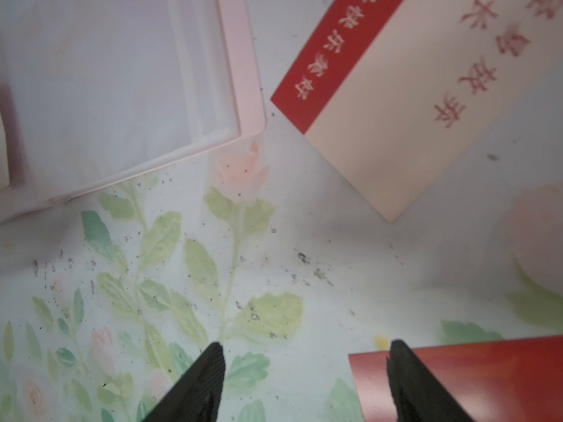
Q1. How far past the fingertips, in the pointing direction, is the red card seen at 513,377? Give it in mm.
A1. about 6 mm

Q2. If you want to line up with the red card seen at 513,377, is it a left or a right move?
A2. right

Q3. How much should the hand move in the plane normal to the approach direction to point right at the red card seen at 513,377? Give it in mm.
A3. right 93 mm; down 24 mm

